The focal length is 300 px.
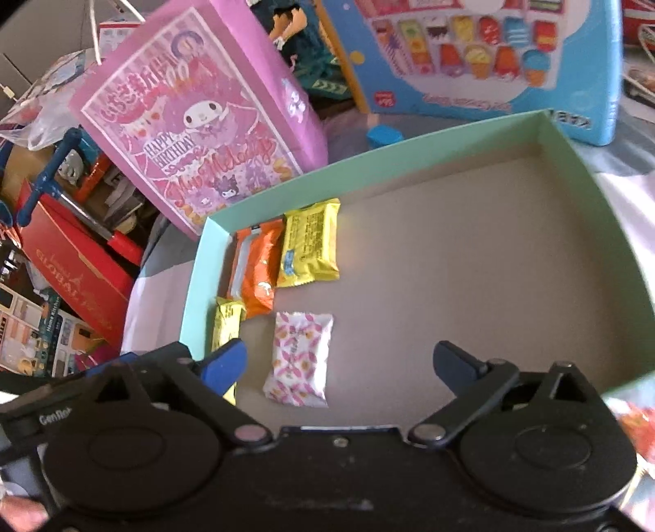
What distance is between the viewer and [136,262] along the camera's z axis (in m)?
0.545

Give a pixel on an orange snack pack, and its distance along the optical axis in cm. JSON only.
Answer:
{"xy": [258, 274], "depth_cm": 30.2}

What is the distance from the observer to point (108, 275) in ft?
1.968

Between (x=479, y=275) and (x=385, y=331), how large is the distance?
8.9cm

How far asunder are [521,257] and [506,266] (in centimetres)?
1.6

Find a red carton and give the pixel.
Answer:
[74, 266]

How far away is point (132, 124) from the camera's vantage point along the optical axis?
245 millimetres

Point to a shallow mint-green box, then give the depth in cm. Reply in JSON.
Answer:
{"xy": [586, 175], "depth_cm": 17.1}

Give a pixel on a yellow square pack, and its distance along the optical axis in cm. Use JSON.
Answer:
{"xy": [311, 246], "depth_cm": 28.8}

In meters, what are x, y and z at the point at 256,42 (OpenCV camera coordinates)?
(-0.079, -0.221, 0.226)

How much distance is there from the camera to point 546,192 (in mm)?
228

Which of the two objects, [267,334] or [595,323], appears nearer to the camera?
[595,323]

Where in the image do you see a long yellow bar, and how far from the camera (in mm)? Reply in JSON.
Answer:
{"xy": [225, 323], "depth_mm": 282}

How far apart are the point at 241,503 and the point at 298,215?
0.985 feet

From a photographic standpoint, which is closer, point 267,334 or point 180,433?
point 180,433

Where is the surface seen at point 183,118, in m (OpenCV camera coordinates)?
(-0.159, -0.156, 0.255)

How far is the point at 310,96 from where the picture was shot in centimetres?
43.3

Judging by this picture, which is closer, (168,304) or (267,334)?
(267,334)

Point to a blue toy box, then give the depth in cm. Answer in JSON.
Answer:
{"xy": [491, 53], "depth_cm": 22.3}

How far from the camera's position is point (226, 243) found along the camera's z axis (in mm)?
356

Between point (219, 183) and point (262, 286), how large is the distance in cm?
13.9

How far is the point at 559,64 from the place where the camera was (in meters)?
0.183

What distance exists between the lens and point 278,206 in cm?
32.8
